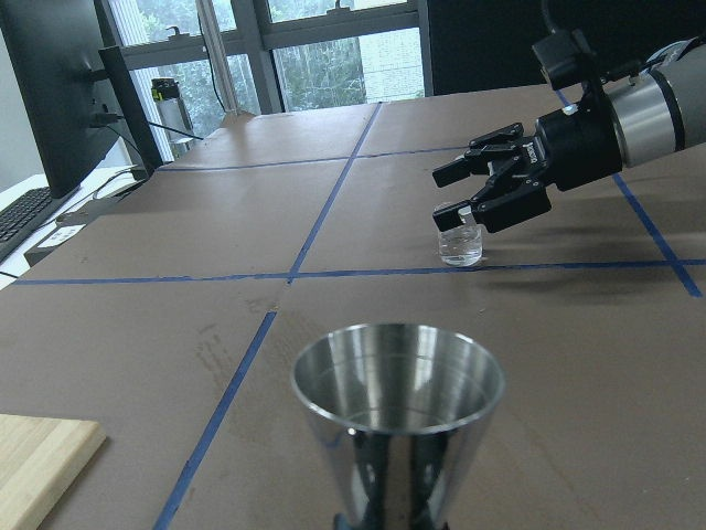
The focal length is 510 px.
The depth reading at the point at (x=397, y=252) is 60.5 cm.
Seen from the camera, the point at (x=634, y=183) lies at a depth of 66.4 cm.
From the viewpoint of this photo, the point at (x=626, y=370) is 39.1 cm away.
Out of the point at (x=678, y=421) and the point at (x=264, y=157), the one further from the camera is the point at (x=264, y=157).
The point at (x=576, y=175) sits 46.7 cm from the camera.
